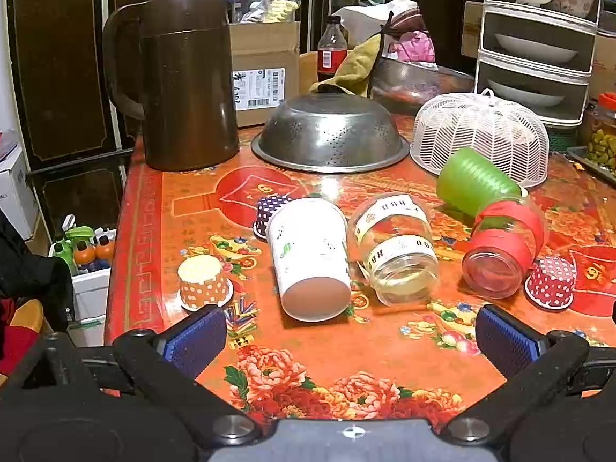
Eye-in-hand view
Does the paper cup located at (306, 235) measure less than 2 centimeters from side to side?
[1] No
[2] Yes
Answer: 1
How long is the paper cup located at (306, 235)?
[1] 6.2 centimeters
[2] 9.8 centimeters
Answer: 2
